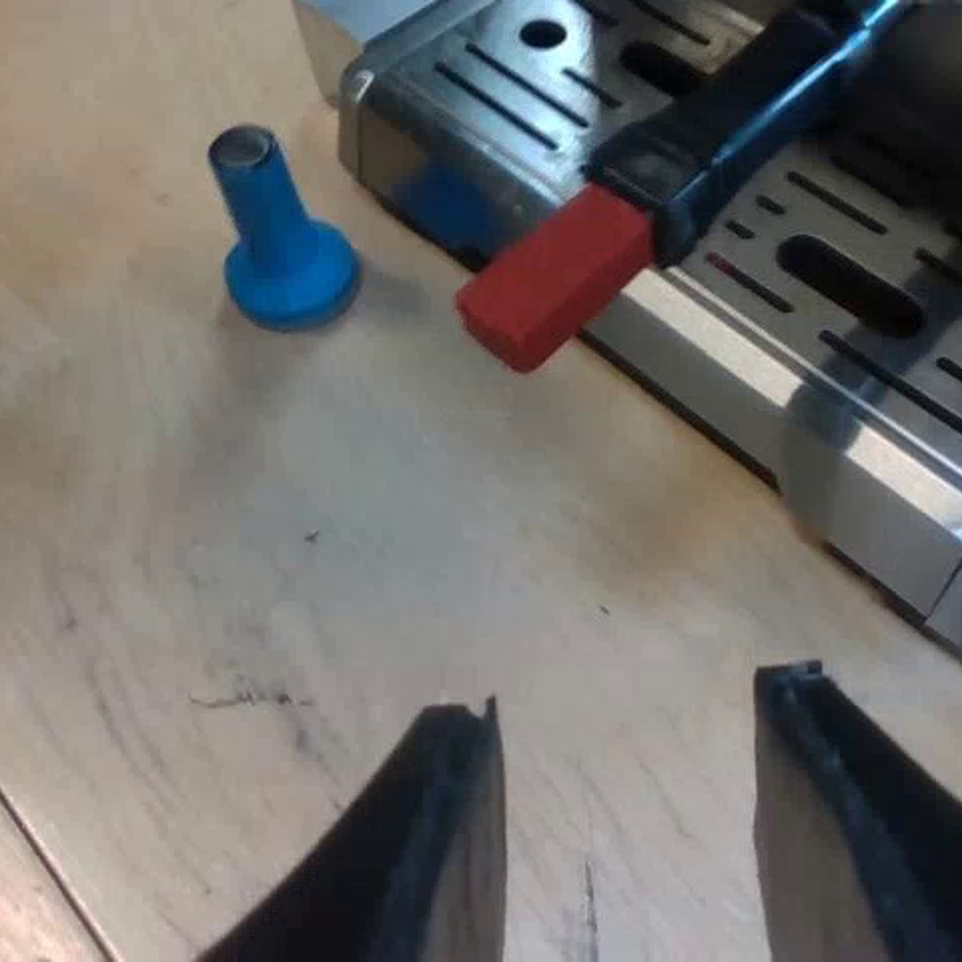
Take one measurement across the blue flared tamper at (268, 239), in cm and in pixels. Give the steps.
Real size: about 7.4 cm
Opposite edges: (208, 154), (327, 323)
Size in the image = sqrt((327 - 208)^2 + (323 - 154)^2) = 207 px
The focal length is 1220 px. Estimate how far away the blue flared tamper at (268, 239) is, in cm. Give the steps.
Distance from the camera = focal length * real size / size in the image = 1220 * 7.4 / 207 = 43.6 cm
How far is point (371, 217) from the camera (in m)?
0.501
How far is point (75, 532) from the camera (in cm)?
42.6
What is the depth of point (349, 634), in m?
0.399
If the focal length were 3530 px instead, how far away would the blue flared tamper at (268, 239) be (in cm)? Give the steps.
Distance from the camera = focal length * real size / size in the image = 3530 * 7.4 / 207 = 126.2 cm
